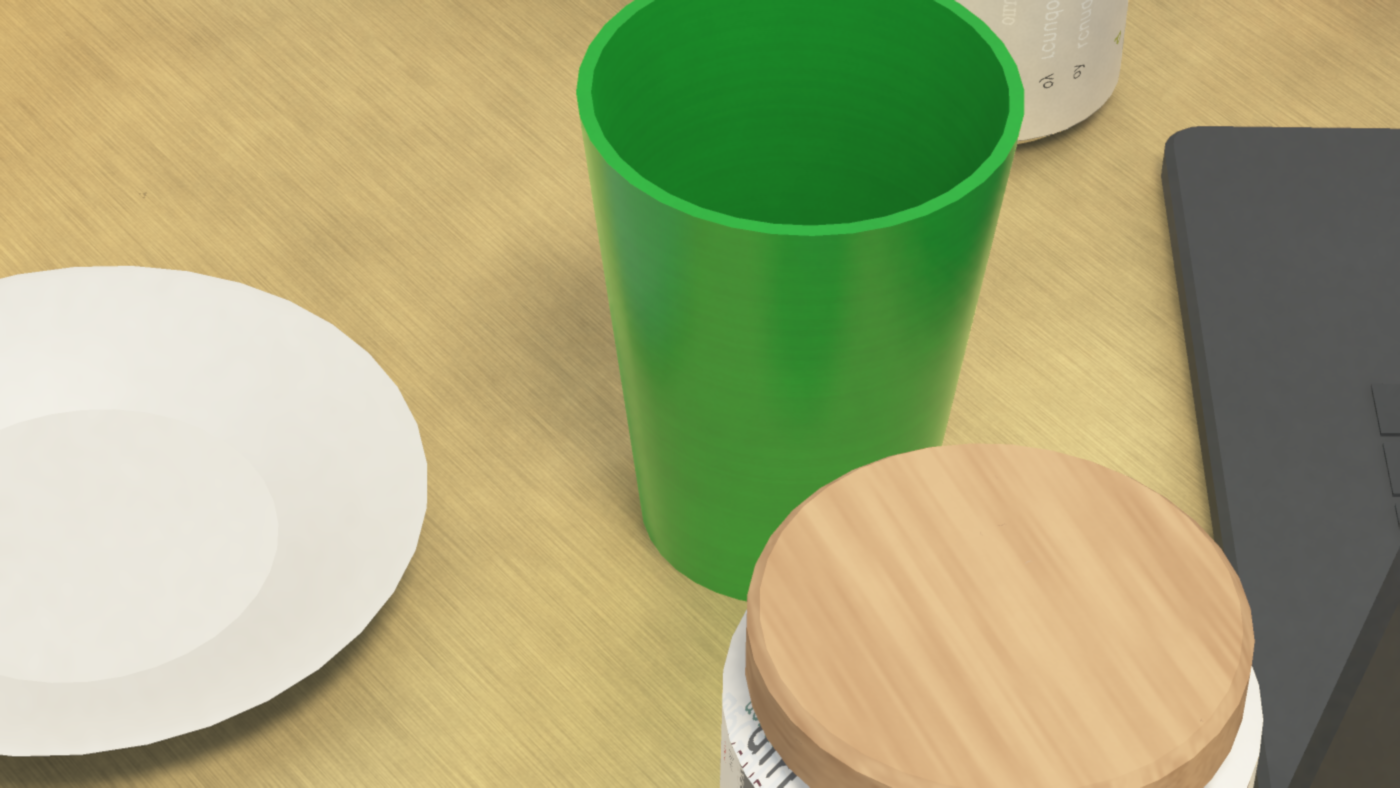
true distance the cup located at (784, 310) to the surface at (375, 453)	0.12 meters
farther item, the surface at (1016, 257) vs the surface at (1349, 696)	the surface at (1016, 257)
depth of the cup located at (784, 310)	0.70 meters
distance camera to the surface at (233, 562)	0.77 meters
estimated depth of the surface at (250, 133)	0.89 meters
